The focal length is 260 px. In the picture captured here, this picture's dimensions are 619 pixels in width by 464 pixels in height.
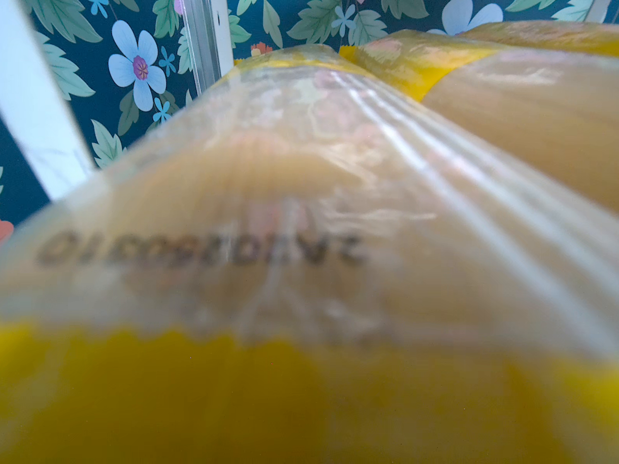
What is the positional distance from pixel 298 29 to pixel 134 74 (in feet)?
0.752

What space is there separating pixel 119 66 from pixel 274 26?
0.217 m

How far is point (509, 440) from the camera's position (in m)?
0.044

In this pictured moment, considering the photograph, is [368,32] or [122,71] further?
[368,32]

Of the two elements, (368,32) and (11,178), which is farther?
(368,32)

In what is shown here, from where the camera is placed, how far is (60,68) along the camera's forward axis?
0.724ft

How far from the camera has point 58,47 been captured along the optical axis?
217mm

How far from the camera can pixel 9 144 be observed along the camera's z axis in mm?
192

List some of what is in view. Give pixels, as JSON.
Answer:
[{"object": "yellow bag", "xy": [283, 202]}]

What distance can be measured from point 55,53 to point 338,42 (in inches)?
12.90

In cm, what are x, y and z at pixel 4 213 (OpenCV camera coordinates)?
(-26.5, -1.5, 19.4)

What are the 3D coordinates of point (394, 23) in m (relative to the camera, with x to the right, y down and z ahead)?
(0.106, -0.251, 0.353)

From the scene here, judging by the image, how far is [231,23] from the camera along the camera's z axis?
38.1 cm

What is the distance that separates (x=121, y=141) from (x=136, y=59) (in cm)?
9.9

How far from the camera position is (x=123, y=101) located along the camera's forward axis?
0.952ft

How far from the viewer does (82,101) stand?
244mm

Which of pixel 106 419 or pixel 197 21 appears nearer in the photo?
pixel 106 419

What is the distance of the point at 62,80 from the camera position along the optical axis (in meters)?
0.223
